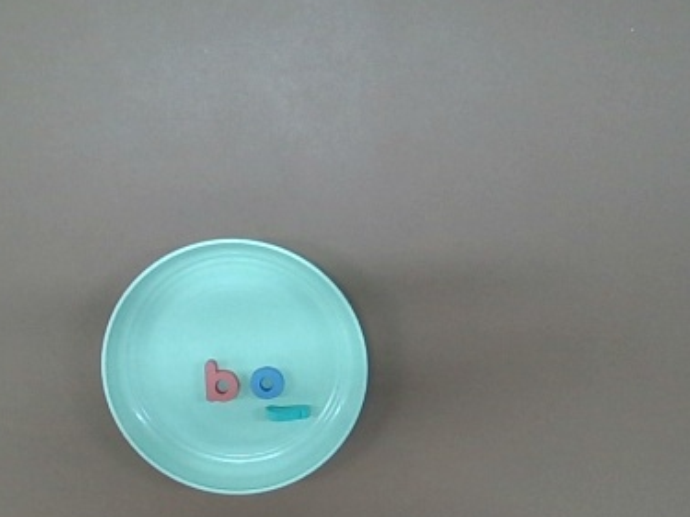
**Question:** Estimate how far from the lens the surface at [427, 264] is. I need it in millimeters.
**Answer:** Maybe 548 mm.

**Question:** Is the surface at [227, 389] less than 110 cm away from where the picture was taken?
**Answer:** yes

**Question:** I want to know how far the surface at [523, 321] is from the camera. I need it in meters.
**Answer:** It's 0.559 m away.

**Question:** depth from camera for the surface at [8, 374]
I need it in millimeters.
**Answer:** Maybe 534 mm.

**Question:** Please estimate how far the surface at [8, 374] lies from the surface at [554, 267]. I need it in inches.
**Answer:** Looks like 17.0 in.

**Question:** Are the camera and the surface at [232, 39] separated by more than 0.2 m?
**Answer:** yes

